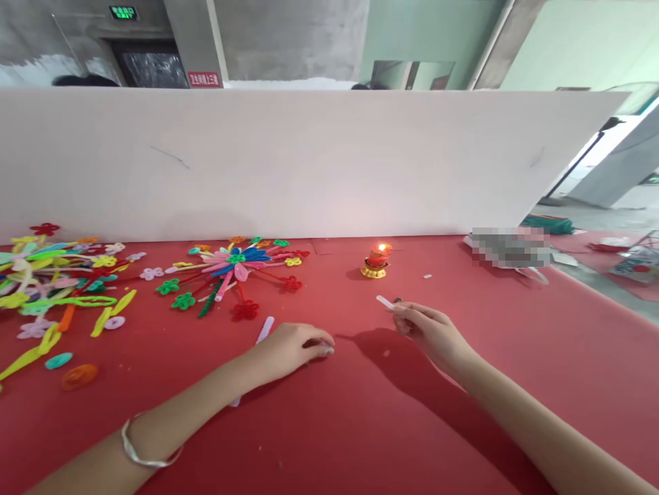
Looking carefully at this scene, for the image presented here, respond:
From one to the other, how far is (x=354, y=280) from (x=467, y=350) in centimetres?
24.5

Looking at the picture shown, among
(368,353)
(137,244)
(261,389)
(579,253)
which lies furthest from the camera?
(579,253)

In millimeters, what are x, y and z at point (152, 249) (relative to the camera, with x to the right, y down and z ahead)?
(-451, 7, 518)

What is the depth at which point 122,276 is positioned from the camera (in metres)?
0.428

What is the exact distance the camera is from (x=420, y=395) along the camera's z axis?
0.285 meters

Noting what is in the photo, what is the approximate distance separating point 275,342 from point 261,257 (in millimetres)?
258

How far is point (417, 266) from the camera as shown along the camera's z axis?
0.541 meters

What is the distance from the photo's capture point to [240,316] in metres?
0.360

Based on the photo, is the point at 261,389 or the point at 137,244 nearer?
the point at 261,389

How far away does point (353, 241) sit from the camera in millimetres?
628

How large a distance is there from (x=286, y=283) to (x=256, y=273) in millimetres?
79

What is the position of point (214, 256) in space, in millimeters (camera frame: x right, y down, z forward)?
(-268, 28, 486)

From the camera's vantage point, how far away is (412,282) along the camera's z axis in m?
0.491

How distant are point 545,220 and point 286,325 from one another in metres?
3.007

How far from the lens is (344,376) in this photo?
29.4 cm

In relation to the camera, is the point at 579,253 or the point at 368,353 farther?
the point at 579,253

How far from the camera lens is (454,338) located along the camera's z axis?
0.275 m

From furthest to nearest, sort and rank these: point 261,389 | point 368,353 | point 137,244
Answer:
1. point 137,244
2. point 368,353
3. point 261,389

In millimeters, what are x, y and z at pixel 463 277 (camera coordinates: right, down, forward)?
(287, 86, 516)

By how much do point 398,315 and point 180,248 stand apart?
1.769 ft

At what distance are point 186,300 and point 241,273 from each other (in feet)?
0.373

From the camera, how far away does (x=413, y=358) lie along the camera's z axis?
328mm

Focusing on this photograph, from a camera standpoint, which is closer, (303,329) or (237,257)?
(303,329)
